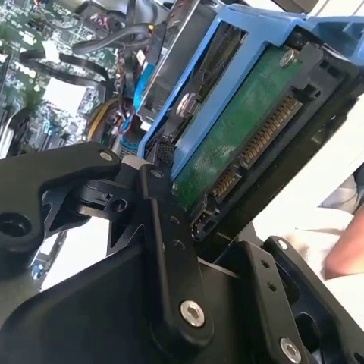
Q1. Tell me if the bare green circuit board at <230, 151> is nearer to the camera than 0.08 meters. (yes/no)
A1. No

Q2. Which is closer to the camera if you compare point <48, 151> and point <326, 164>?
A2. Point <48, 151>

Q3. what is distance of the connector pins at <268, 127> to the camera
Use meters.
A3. Approximately 0.094 meters

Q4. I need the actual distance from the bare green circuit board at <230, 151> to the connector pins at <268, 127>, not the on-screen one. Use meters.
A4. Approximately 0.017 meters

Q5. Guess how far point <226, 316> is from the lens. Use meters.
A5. Approximately 0.077 meters

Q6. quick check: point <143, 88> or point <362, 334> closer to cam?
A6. Point <362, 334>

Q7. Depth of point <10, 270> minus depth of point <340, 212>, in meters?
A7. Approximately -0.642 meters

